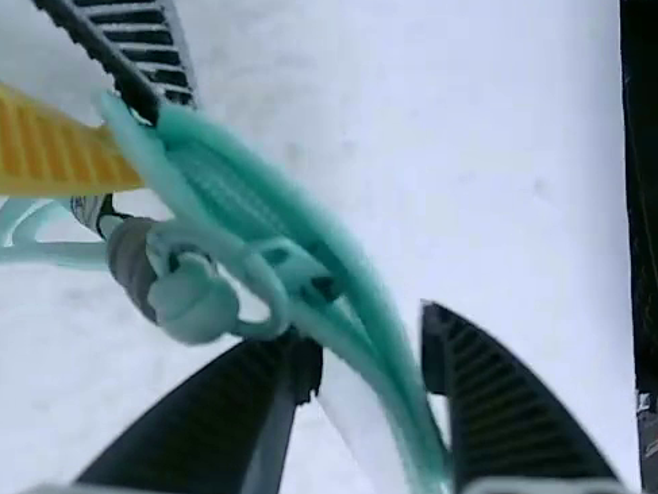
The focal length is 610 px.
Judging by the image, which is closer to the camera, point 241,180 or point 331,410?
point 241,180

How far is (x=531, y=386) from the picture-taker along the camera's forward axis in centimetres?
10.3

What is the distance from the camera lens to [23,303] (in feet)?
0.83

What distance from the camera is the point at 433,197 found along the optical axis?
0.35m

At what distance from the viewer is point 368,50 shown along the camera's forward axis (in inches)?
12.76

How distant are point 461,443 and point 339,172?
0.24m

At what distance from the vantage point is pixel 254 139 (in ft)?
0.97

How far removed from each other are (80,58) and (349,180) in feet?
0.45

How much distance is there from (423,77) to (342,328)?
257mm

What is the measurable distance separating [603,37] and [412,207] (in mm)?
208

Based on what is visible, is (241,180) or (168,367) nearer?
(241,180)

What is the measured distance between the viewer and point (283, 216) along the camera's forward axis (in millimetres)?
120

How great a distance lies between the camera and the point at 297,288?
118mm

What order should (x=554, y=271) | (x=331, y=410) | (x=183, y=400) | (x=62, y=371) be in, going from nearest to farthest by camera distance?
1. (x=183, y=400)
2. (x=62, y=371)
3. (x=331, y=410)
4. (x=554, y=271)

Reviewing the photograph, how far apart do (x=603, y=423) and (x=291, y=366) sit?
40.1 cm

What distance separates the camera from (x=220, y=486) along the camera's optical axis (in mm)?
84

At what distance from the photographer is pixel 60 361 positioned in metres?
0.26

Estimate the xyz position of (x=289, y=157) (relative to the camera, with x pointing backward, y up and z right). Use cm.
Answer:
(-30.5, 4.5, -2.0)

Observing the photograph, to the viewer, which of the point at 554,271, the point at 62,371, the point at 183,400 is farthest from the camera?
the point at 554,271

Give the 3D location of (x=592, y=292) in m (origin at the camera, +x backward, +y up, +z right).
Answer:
(-0.428, -0.033, 0.190)

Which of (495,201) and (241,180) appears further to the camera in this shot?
(495,201)

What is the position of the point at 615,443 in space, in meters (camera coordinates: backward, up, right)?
(-0.449, -0.148, 0.216)

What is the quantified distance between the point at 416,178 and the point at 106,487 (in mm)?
283
